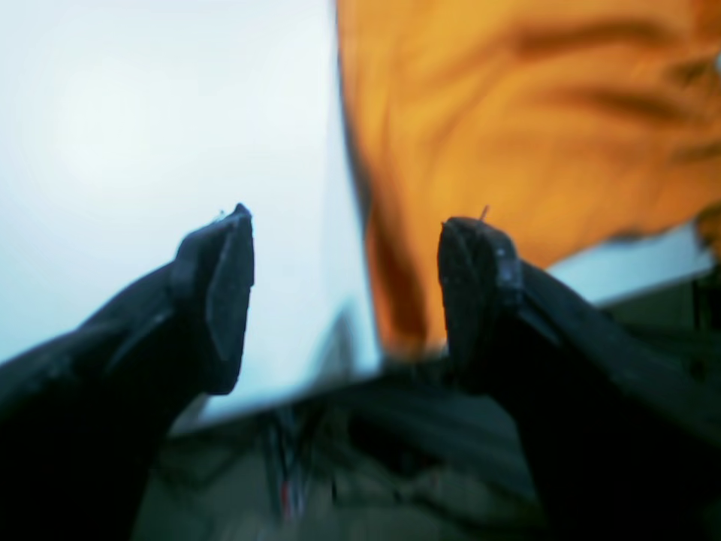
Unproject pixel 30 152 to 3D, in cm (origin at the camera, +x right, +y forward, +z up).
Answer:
(-8.8, 10.6, 3.2)

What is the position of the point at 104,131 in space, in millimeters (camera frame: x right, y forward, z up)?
(-74, 116, 40)

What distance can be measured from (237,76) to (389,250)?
3.37 inches

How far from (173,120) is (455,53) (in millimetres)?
140

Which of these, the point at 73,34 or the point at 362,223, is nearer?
the point at 73,34

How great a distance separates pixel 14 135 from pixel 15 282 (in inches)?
1.52

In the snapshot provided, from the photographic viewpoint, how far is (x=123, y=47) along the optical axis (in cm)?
11.9

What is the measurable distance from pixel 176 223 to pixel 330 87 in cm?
7.9

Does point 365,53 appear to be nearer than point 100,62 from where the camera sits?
No

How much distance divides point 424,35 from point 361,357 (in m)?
0.146

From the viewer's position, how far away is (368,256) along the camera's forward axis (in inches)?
6.58

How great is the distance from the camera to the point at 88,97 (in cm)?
11.4

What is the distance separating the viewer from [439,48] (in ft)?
0.632

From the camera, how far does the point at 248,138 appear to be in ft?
0.457

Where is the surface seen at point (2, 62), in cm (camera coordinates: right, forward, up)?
(-9.4, 10.3, 5.4)

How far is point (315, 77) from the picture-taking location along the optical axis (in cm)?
15.4

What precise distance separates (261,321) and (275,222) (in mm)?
35

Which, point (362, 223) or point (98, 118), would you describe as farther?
point (362, 223)

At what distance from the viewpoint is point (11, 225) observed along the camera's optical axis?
104mm

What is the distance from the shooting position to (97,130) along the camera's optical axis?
0.377ft

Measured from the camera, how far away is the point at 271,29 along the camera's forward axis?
0.145 meters
